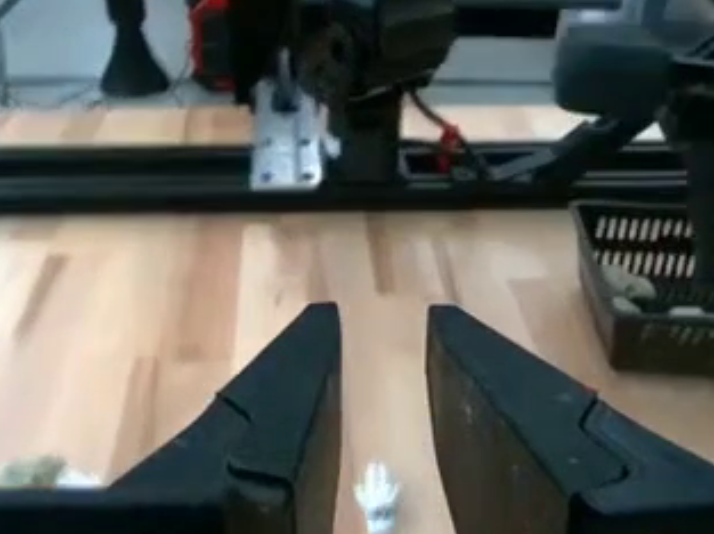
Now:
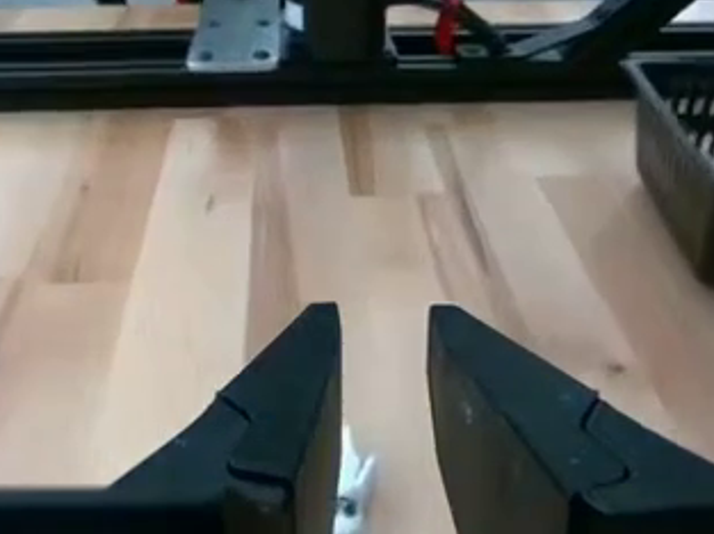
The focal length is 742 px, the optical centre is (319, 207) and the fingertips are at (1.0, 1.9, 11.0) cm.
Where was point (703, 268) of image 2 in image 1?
[612, 356]
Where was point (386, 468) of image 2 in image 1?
[407, 493]
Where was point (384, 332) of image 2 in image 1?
[403, 401]
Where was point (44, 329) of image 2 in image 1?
[181, 399]
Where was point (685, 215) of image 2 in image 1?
[602, 319]
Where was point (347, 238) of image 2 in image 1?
[375, 329]
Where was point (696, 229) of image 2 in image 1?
[608, 330]
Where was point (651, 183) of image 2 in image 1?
[585, 288]
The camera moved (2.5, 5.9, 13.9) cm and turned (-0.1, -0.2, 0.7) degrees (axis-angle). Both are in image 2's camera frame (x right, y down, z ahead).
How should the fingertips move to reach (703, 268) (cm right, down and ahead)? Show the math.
In image 1: (612, 356)
Lens distortion: small
Corrected for the turn = (612, 356) rotated by (0.1, 0.2, -0.7) degrees = (617, 351)
Parallax in x = 617 - 703 = -86 px
Pixels from centre = 617 - 319 = 298 px
Depth = (focal length × move right - pixels from centre × move ahead) / parallax = (742 × 2.5 - 298 × 13.9) / (-86) = (1855 - 4142.2) / (-86) = -2287.2 / (-86) = 26.6 cm
Right of the camera ≈ 14.0 cm
Down from the camera ≈ 2.2 cm
From the fingertips = (right, down, depth) - fingertips = (14.0, 2.2, 26.6) - (1.0, 1.9, 11.0) = (13.0, 0.3, 15.6) cm
Between the fingers? no
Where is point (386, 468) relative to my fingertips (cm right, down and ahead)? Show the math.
In image 1: (407, 493)
Lens distortion: small, but the parallax is too slight for a reliable depth
Depth by eye ≈ 20.9 cm
Right of the camera = (x - centre x) × depth / focal length = (386 - 319) × 20.9 / 742 = 1.9 cm
Down from the camera = (y - centre y) × depth / focal length = (468 - 207) × 20.9 / 742 = 7.4 cm
From the fingertips = (right, down, depth) - fingertips = (1.9, 7.4, 20.9) - (1.0, 1.9, 11.0) = (0.9, 5.5, 9.9) cm
Between the fingers? no
